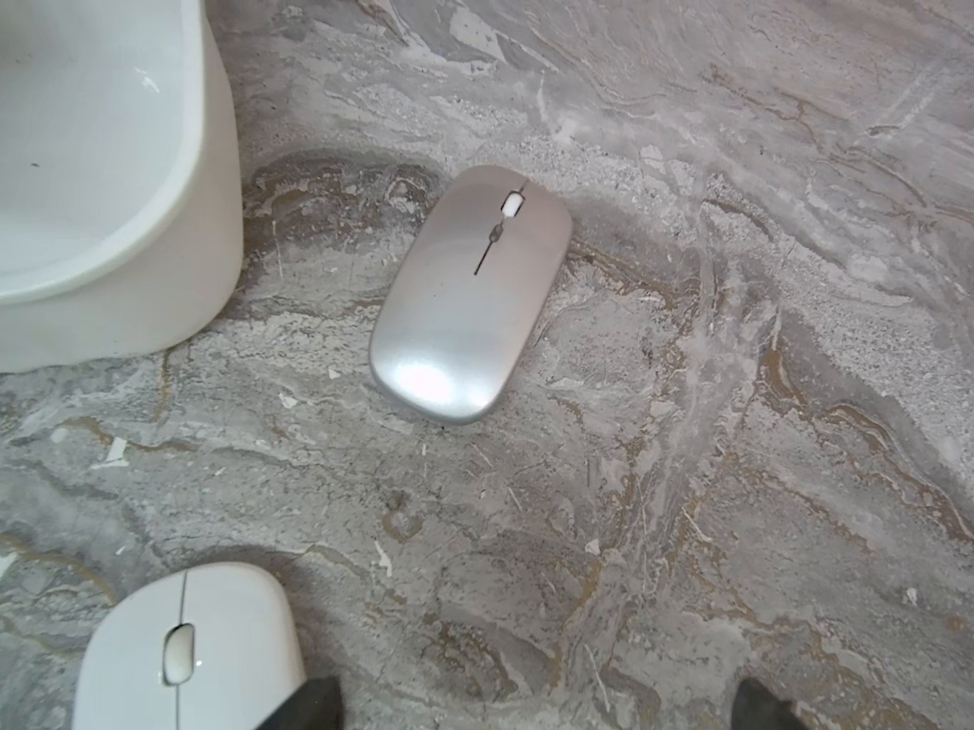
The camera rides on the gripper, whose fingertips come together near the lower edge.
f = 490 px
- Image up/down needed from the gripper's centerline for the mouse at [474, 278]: up
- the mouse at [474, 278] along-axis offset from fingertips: 13.1 centimetres
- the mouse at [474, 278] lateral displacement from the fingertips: left 2.6 centimetres
